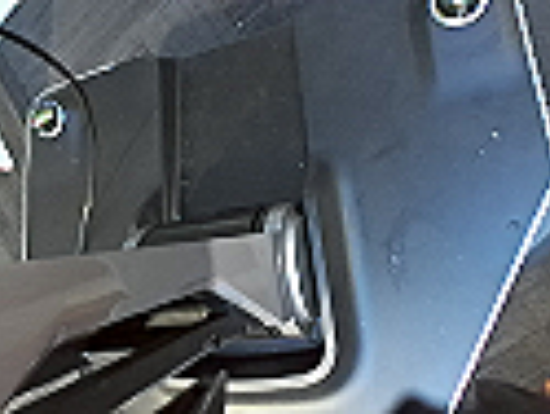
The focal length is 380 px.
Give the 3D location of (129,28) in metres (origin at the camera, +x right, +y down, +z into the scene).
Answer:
(-0.318, -0.392, 0.858)

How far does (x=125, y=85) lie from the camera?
20.95 inches

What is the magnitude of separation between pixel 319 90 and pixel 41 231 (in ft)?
1.39

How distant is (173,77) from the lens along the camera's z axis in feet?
1.75

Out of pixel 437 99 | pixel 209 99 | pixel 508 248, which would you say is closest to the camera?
pixel 508 248

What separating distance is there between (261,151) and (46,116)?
326mm

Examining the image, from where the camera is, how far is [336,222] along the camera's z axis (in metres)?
0.39

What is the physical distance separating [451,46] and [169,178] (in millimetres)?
355

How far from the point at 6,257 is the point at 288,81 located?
0.87 meters

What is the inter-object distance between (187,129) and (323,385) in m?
0.35

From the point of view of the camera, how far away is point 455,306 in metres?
0.34

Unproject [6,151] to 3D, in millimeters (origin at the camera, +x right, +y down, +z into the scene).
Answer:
(-604, -124, 886)

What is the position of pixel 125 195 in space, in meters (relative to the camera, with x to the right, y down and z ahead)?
(-0.189, -0.014, 0.493)

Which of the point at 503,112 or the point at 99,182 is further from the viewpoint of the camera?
the point at 99,182

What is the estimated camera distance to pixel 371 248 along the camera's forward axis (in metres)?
0.38

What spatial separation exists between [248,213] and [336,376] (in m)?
0.17

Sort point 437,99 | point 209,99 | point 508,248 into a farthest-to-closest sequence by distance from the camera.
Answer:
1. point 209,99
2. point 437,99
3. point 508,248

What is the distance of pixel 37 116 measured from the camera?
21.99 inches

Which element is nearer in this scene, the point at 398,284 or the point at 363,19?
the point at 398,284

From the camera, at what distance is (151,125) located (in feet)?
1.64

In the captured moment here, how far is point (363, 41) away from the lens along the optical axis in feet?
1.39

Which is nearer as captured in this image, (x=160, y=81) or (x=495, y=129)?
(x=495, y=129)

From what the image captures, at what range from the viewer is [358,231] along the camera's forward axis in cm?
38.4
